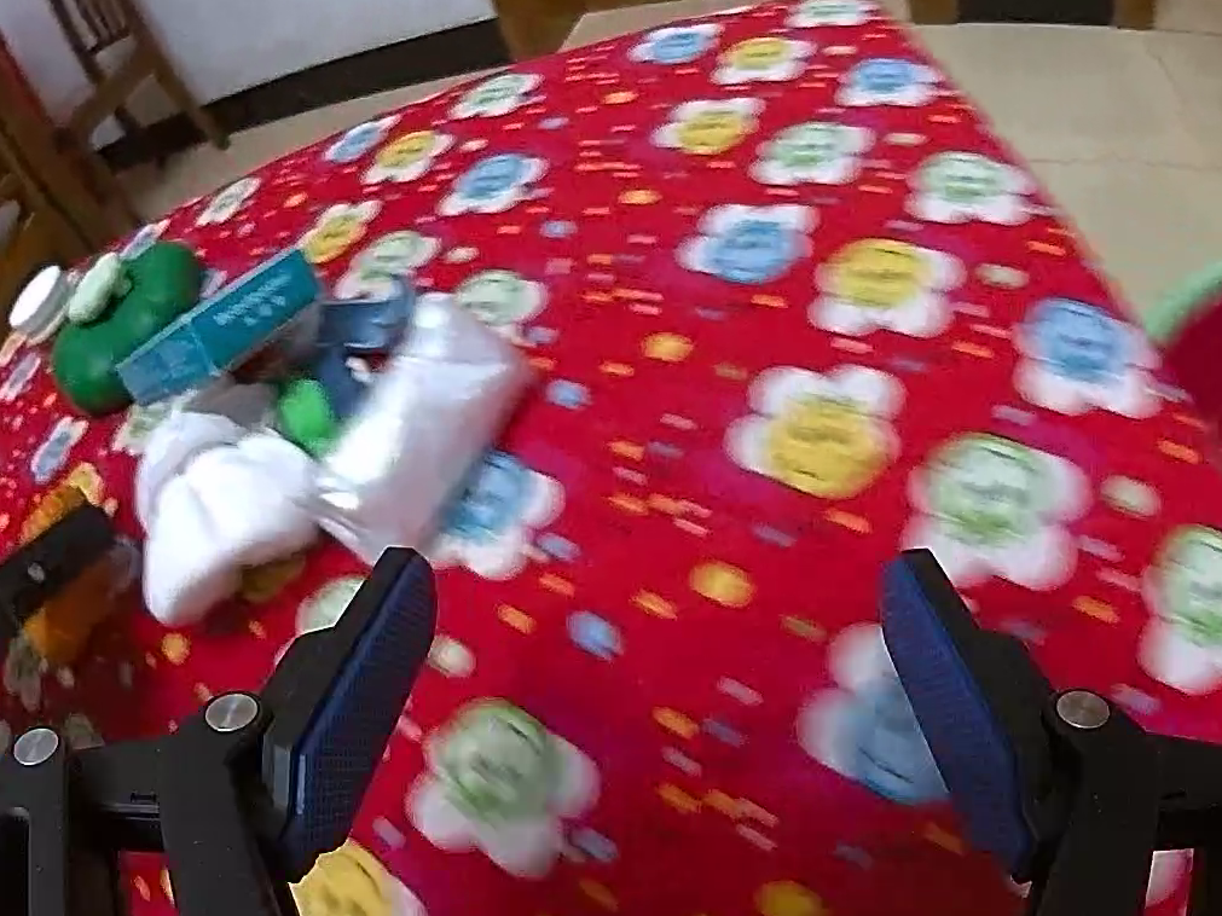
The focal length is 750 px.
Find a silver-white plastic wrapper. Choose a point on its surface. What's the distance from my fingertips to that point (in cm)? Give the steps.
Where the fingertips would meet: pixel (670, 569), depth ≈ 12.9 cm
Silver-white plastic wrapper: pixel (429, 416), depth ≈ 18.0 cm
Forward = object depth − fingertip depth = 18.0 − 12.9 = 5.1 cm
Right of the fingertips ≈ -6.0 cm
Down from the fingertips ≈ -2.3 cm
Straight-line distance = √(forward² + right² + down²) = √(5.1² + (-6.0)² + (-2.3)²) = 8.2 cm
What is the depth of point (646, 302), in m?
0.220
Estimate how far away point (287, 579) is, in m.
0.186
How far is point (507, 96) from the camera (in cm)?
32.6
